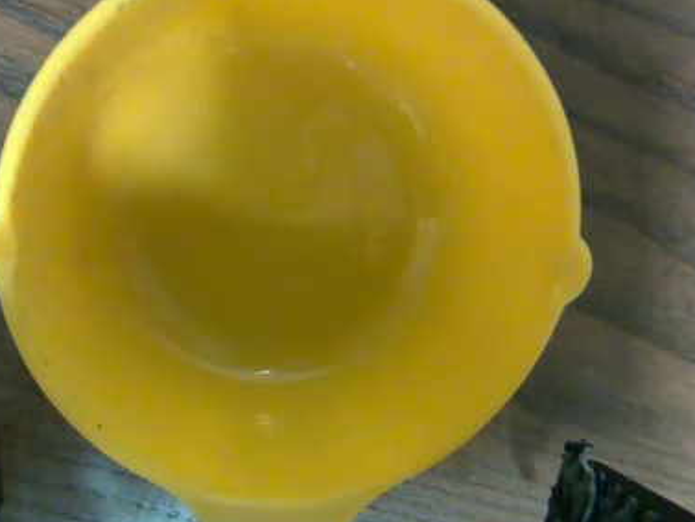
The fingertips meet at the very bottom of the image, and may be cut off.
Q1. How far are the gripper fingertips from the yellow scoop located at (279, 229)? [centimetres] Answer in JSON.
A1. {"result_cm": 4}

